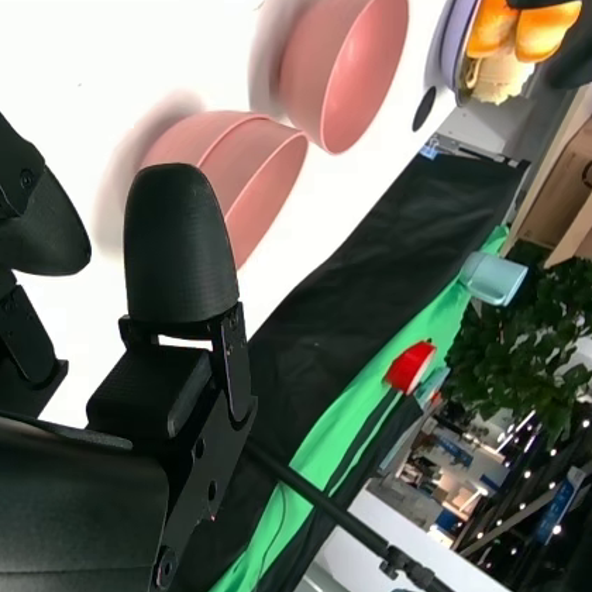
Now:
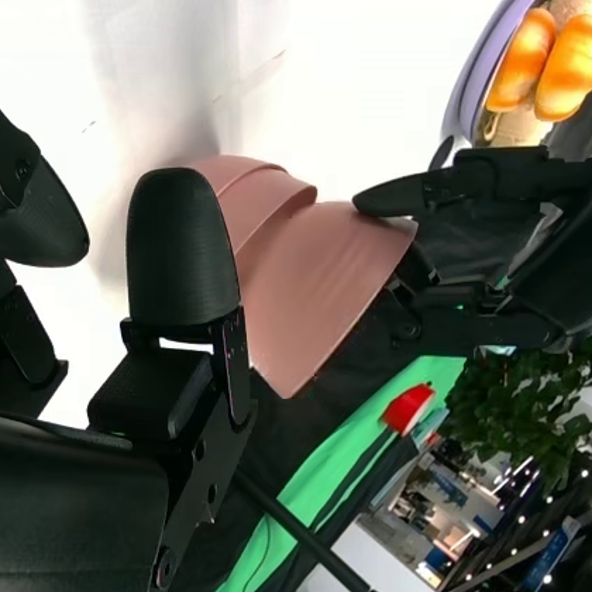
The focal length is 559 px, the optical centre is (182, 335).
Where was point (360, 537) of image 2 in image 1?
[371, 502]
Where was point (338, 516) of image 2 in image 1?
[350, 481]
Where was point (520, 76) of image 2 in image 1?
[499, 17]
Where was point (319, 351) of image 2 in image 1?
moved
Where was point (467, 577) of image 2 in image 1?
[478, 535]
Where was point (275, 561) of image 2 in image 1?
[292, 529]
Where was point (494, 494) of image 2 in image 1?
[498, 452]
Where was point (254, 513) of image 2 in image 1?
[268, 482]
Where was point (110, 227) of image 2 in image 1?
[106, 195]
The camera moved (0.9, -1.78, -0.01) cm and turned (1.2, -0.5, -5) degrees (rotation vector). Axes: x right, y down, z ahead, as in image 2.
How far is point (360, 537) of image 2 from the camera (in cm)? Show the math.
Same point in image 1: (371, 502)
Lens distortion: small
Without the rotation = (371, 502) rotated by (-1.2, 0.5, 5) degrees = (362, 532)
Disparity in y = 532 - 537 = -5 px, too small to triangulate
Depth by eye ≈ 195.2 cm
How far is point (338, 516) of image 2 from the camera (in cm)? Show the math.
Same point in image 1: (350, 481)
Lens distortion: small
Without the rotation = (350, 481) rotated by (-1.2, 0.5, 5) degrees = (342, 508)
Disparity in y = 508 - 516 = -8 px, too small to triangulate
Depth by eye ≈ 125.5 cm
